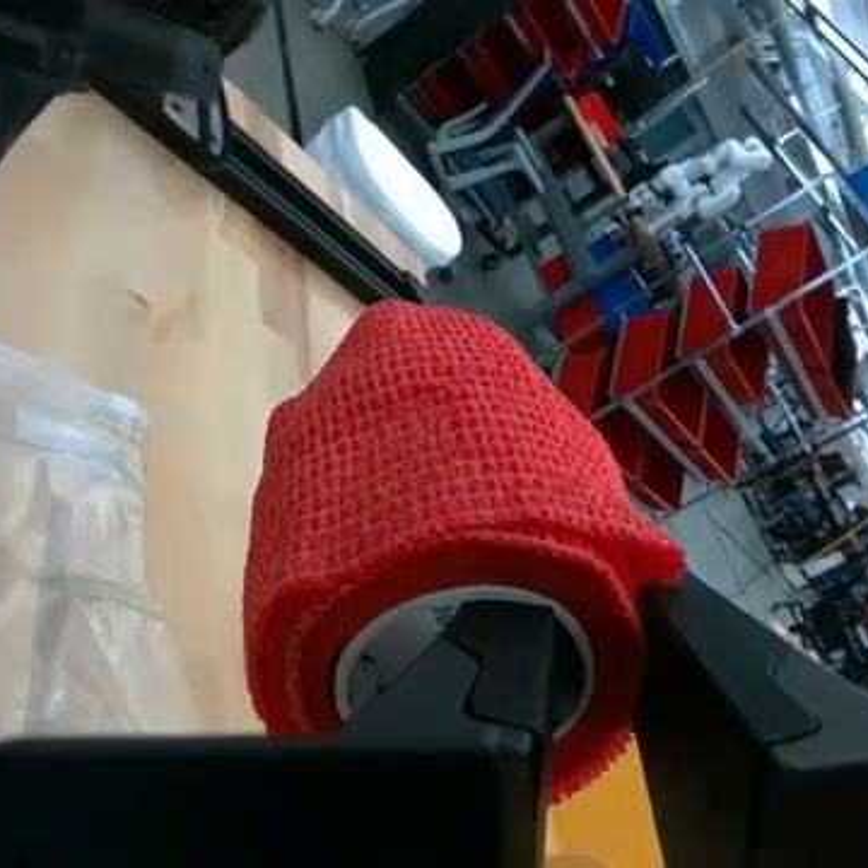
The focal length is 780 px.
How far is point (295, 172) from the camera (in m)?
0.728
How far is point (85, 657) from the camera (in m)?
0.306
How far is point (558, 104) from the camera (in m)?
3.934
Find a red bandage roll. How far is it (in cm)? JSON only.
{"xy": [442, 485], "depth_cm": 8.6}
